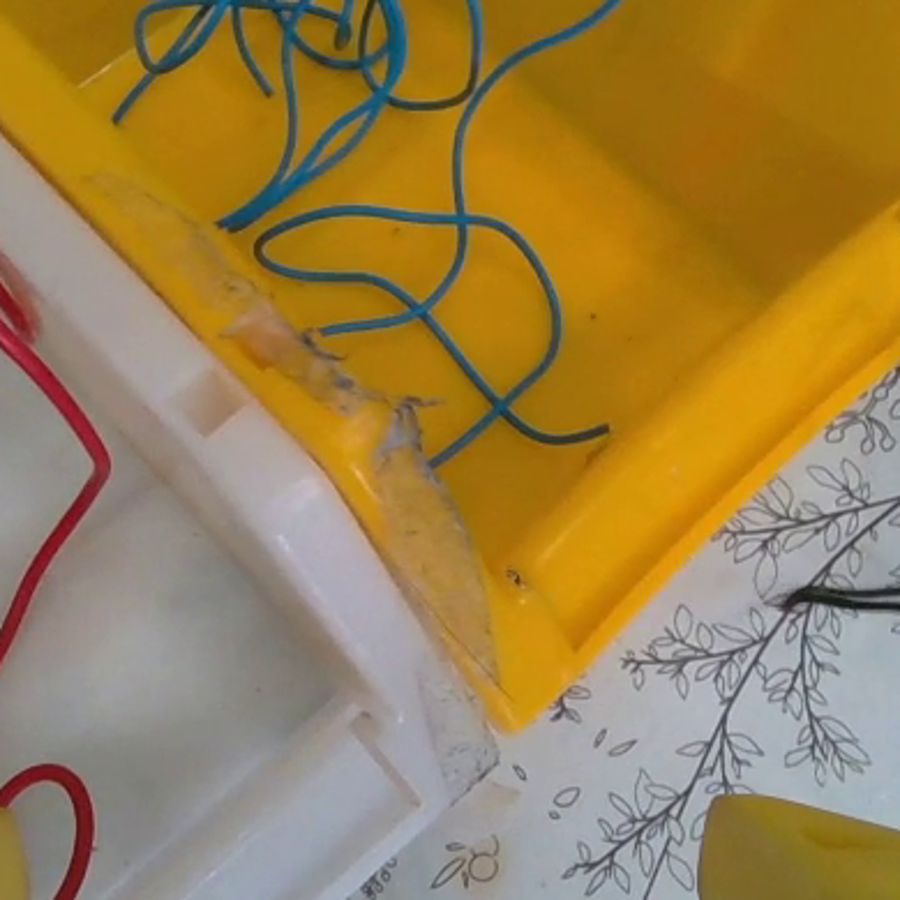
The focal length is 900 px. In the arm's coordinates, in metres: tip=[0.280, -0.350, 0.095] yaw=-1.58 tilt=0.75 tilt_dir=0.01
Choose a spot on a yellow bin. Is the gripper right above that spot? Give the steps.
Yellow bin: pixel (751, 215)
Where the gripper would land: (365, 831)
Gap right in the image ≈ 0.079 m
Gap up in the image ≈ 0.113 m
Image right, in the arm's axes = (cos(yaw), sin(yaw)) = (cos(-1.58), sin(-1.58)) = (-0.009, -1.000)
Image up, in the arm's axes = (-sin(yaw), cos(yaw)) = (1.000, -0.009)
Move = gap right × image right + gap up × image up = 0.079 × (-0.009, -1.000) + 0.113 × (1.000, -0.009) = (0.112, -0.080) m
Goal = tip + move = (0.280, -0.350) + (0.112, -0.080) = (0.392, -0.430) m
Length of the move = √(0.112² + (-0.080)²) = 0.138 m
Lined up (within 0.02 m)? 0.138 ≥ 0.02, so no
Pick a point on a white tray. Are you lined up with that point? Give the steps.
White tray: pixel (266, 656)
Where the gripper would land: (365, 831)
Gap right in the image ≈ -0.018 m
Gap up in the image ≈ 0.031 m
Image right, in the arm's axes = (cos(yaw), sin(yaw)) = (cos(-1.58), sin(-1.58)) = (-0.009, -1.000)
Image up, in the arm's axes = (-sin(yaw), cos(yaw)) = (1.000, -0.009)
Move = gap right × image right + gap up × image up = -0.018 × (-0.009, -1.000) + 0.031 × (1.000, -0.009) = (0.031, 0.018) m
Goal = tip + move = (0.280, -0.350) + (0.031, 0.018) = (0.311, -0.332) m
Length of the move = √(0.031² + 0.018²) = 0.036 m
Lined up (within 0.02 m)? 0.036 ≥ 0.02, so no
